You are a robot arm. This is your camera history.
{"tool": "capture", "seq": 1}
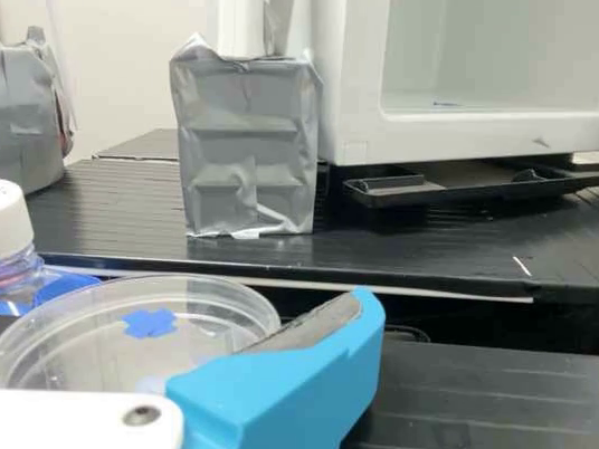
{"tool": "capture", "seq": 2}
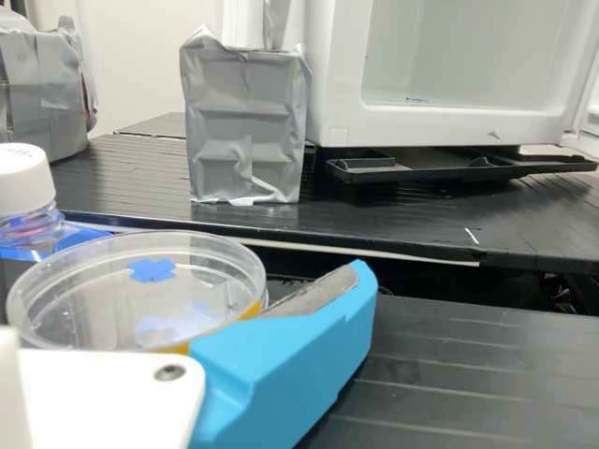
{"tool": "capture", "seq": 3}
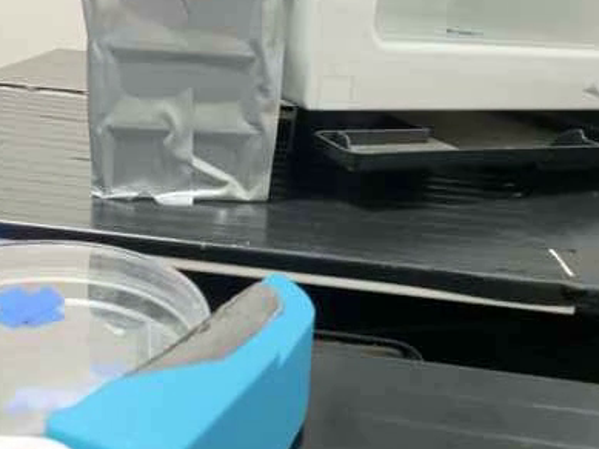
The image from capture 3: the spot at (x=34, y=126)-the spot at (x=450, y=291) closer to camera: The spot at (x=450, y=291)
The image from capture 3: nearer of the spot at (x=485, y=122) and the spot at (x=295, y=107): The spot at (x=295, y=107)
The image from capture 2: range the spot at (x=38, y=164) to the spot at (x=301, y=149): 17.0 centimetres
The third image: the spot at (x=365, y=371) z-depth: 18.9 centimetres
